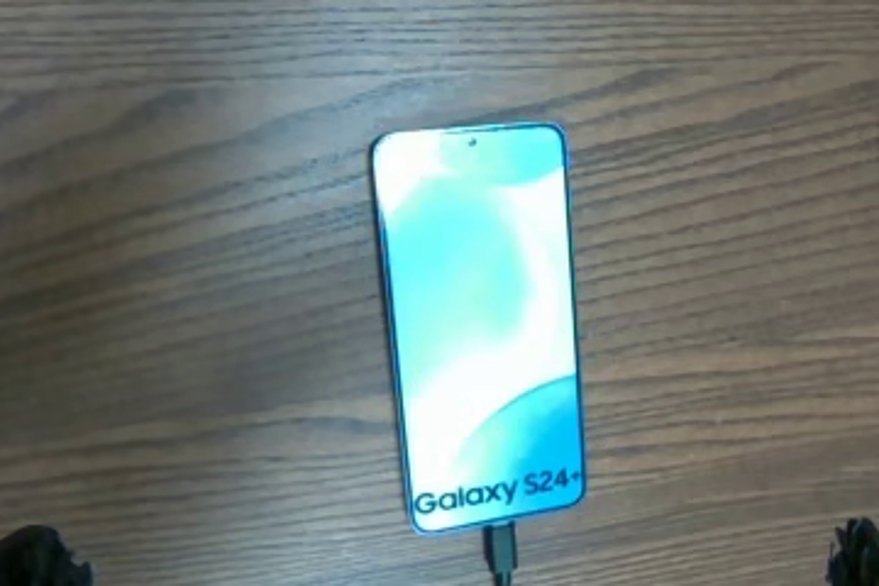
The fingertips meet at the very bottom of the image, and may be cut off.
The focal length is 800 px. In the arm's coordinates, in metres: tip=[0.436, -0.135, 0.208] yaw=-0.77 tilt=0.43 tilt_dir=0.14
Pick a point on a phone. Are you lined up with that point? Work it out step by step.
Phone: at (467, 181)
Where the gripper would land: (305, 312)
Gap right in the picture ≈ 0.060 m
Gap up in the picture ≈ 0.050 m
Picture right, in the arm's axes = (cos(yaw), sin(yaw)) = (cos(-0.77), sin(-0.77)) = (0.718, -0.696)
Picture up, in the arm's axes = (-sin(yaw), cos(yaw)) = (0.696, 0.718)
Move = gap right * picture right + gap up * picture up = 0.060 * (0.718, -0.696) + 0.050 * (0.696, 0.718) = (0.078, -0.006) m
Target = tip + move = (0.436, -0.135) + (0.078, -0.006) = (0.514, -0.141) m
Length of the move = sqrt(0.078^2 + (-0.006)^2) = 0.078 m
Lined up (within 0.02 m)? 0.078 >= 0.02, so no
